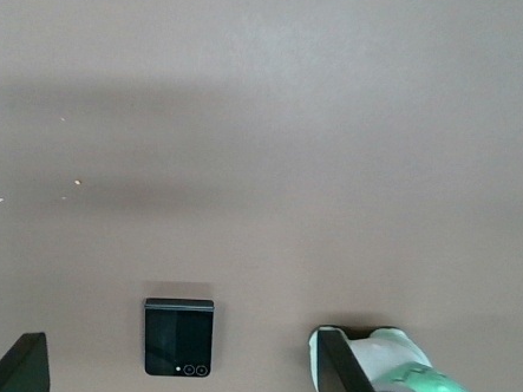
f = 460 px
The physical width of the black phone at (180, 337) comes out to 0.07 meters.
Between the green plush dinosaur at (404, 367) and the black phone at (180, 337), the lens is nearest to the green plush dinosaur.
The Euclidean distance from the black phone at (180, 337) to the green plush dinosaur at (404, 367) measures 0.22 meters.
